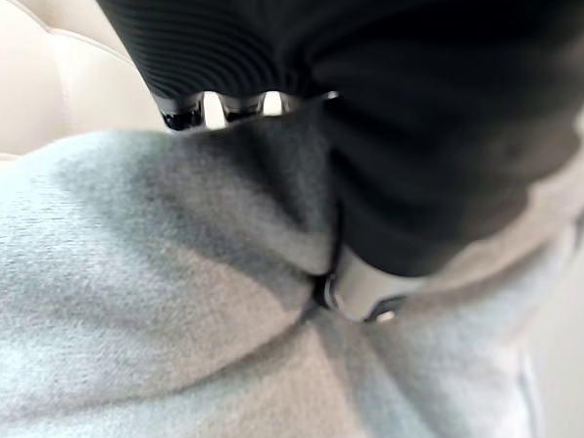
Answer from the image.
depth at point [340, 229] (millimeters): 87
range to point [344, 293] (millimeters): 106
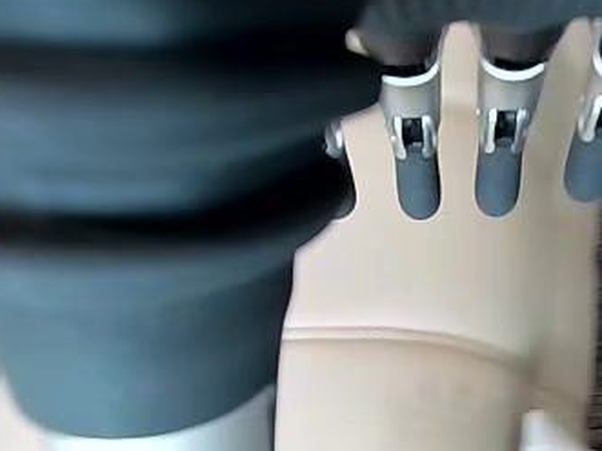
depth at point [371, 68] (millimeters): 71
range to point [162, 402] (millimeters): 65
